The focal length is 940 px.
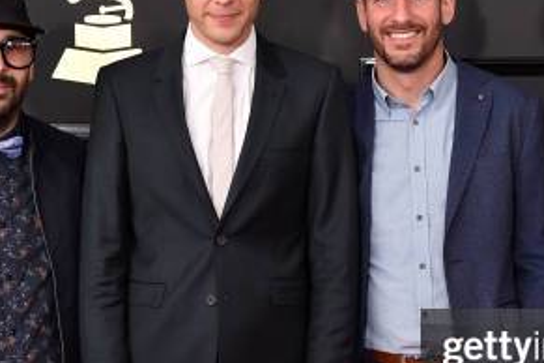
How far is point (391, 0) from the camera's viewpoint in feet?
6.78

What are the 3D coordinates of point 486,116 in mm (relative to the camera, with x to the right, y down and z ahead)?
(472, -141, 2058)

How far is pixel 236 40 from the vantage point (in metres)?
1.98

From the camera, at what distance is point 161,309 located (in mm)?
1927

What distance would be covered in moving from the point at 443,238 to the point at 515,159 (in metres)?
0.23

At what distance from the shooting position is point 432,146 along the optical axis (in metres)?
2.08

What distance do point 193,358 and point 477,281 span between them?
632 millimetres

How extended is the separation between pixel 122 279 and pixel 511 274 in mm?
839

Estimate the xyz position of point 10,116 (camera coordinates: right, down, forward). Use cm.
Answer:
(-55, -13, 201)

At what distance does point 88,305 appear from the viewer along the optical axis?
6.30 ft

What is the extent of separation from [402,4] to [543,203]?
525mm

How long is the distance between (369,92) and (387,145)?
14 centimetres

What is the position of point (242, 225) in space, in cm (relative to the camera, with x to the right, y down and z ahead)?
(-6, 9, 190)

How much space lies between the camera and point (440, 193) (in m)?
2.05

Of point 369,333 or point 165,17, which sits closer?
point 369,333

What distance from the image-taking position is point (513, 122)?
6.75 feet

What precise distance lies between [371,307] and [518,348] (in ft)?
1.11

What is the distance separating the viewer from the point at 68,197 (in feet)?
6.63

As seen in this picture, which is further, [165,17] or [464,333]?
[165,17]

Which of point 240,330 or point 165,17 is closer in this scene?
point 240,330

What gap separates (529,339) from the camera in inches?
80.4
